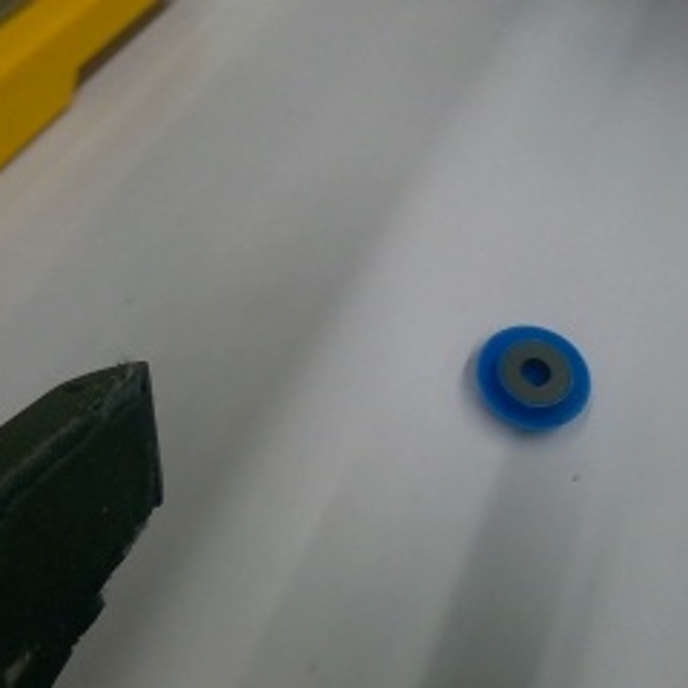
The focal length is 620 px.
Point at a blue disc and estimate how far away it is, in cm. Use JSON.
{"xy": [531, 374], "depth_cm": 16.0}
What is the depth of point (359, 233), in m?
0.187
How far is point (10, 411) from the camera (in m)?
0.153
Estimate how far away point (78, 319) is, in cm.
16.7
